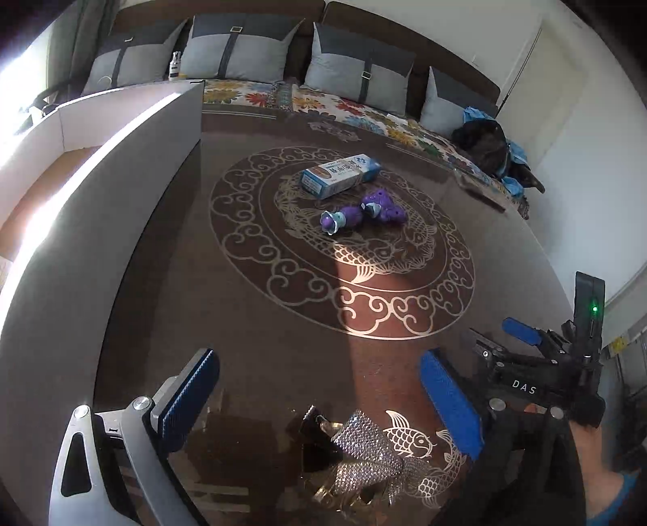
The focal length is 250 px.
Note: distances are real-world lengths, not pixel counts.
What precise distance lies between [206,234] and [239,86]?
0.97 meters

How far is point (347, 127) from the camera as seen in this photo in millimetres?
500

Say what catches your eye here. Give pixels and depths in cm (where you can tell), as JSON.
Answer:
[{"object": "rhinestone hair clip", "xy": [366, 449]}, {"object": "glass table", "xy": [251, 324]}, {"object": "purple toy", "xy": [362, 211], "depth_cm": 26.7}, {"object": "white box", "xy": [134, 134], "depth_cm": 13.1}]

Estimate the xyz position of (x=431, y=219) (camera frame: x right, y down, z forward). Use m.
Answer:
(0.176, -0.094, 0.348)

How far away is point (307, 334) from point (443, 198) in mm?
394

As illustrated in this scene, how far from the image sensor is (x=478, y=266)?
32.1 cm

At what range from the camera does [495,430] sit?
2.08 inches

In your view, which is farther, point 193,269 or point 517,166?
point 517,166

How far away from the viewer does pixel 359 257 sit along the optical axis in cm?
25.3

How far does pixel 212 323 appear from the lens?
0.565ft

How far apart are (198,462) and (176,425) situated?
86 mm

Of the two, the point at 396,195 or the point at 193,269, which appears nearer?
the point at 193,269

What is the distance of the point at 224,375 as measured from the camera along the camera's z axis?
0.15 m

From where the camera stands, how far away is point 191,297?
179 mm

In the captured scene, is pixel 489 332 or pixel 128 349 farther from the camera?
pixel 489 332

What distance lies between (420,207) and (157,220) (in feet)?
1.19

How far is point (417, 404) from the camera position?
17.7cm

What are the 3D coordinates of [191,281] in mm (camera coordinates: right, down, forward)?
(-104, 0, 186)
